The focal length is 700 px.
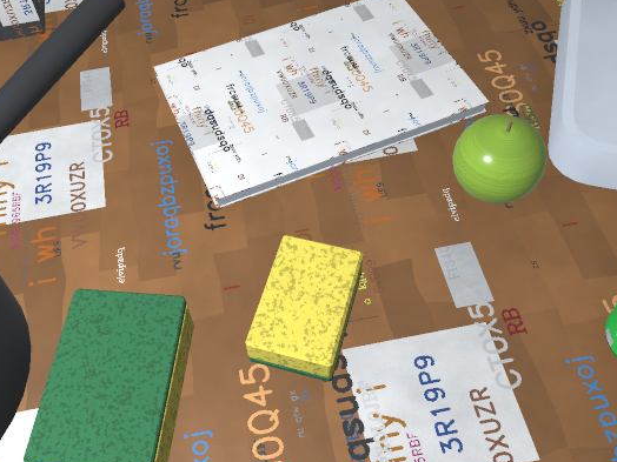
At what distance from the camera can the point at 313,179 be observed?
54.3 centimetres

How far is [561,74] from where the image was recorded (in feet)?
1.861

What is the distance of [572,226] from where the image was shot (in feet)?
1.688

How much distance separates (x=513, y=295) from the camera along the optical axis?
19.03 inches

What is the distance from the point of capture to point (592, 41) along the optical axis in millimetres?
618

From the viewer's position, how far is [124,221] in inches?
20.61

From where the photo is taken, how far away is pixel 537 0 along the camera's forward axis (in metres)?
0.654

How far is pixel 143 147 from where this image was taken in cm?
56.5

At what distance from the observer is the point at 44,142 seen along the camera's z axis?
0.570 m
